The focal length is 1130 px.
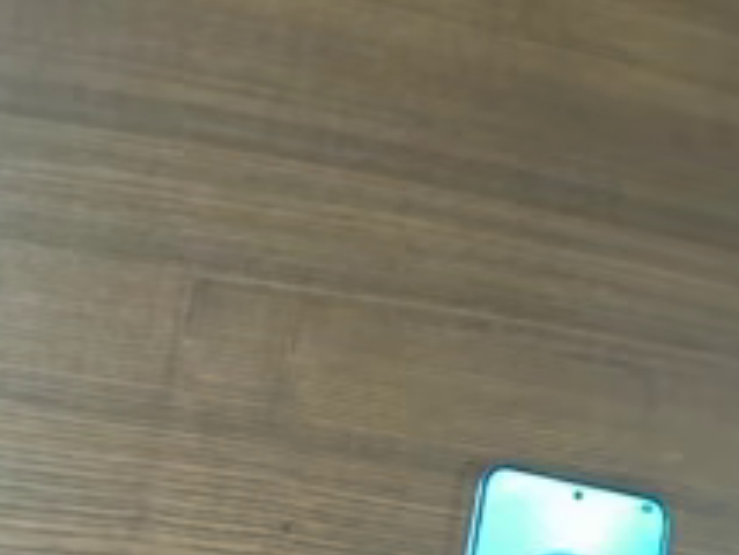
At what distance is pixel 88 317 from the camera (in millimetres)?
370

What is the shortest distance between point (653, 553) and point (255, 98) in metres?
0.212

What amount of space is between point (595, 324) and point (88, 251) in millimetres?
180

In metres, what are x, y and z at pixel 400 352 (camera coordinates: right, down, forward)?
(0.011, 0.026, 0.391)

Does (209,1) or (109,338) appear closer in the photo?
(109,338)

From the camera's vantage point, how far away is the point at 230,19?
0.406m

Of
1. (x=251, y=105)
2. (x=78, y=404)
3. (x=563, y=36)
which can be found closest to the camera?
(x=78, y=404)

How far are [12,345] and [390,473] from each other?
0.130 m

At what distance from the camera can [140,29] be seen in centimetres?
39.7

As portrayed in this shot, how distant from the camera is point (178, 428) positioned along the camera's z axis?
1.208 feet

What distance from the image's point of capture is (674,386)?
411mm

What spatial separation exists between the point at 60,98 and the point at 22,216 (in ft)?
0.142

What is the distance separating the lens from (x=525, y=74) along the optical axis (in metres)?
0.427

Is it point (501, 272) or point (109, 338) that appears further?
point (501, 272)

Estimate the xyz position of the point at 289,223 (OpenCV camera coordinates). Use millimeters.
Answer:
(-27, -18, 393)

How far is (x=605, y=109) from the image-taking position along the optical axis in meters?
0.431

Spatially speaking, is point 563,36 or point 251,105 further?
point 563,36

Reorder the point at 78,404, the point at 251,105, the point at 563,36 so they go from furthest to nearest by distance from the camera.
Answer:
the point at 563,36 > the point at 251,105 > the point at 78,404

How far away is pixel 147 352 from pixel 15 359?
41mm

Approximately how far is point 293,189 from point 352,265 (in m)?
0.034

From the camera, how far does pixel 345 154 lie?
40.4cm

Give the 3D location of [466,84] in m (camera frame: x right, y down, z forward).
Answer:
(0.036, -0.071, 0.421)

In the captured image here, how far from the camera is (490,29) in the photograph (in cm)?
42.8
